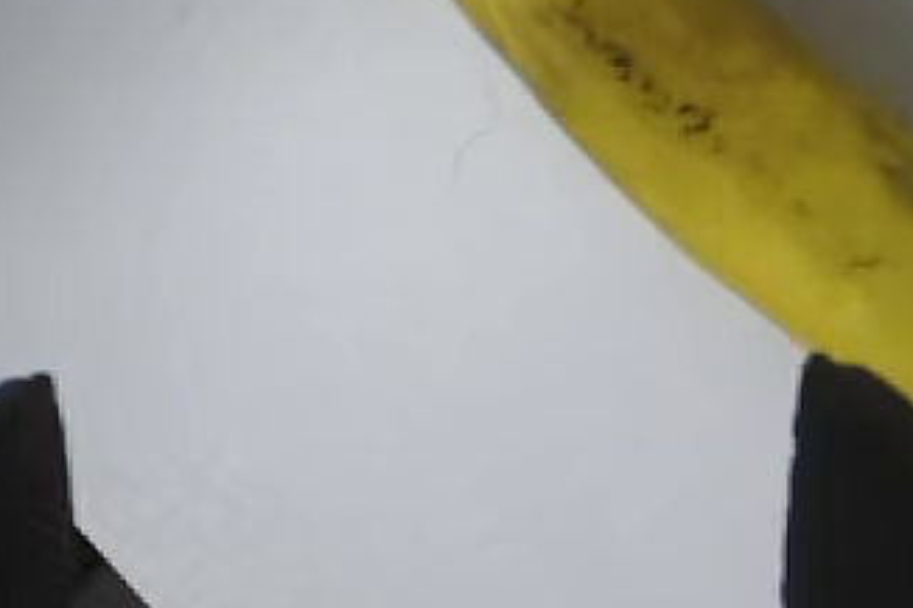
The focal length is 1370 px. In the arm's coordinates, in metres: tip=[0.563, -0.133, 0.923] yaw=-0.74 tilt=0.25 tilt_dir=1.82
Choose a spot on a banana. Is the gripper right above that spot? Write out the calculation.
Banana: pixel (656, 49)
Where the gripper would land: (566, 115)
Offset right in the picture ≈ 0.017 m
Offset up in the picture ≈ 0.022 m
Picture right, in the arm's axes = (cos(yaw), sin(yaw)) = (cos(-0.74), sin(-0.74)) = (0.738, -0.674)
Picture up, in the arm's axes = (-sin(yaw), cos(yaw)) = (0.674, 0.738)
Move = offset right × picture right + offset up × picture up = 0.017 × (0.738, -0.674) + 0.022 × (0.674, 0.738) = (0.027, 0.005) m
New position = tip + move = (0.563, -0.133) + (0.027, 0.005) = (0.590, -0.128) m
Length of the move = √(0.027² + 0.005²) = 0.027 m
Lined up (within 0.02 m)? 0.027 ≥ 0.02, so no
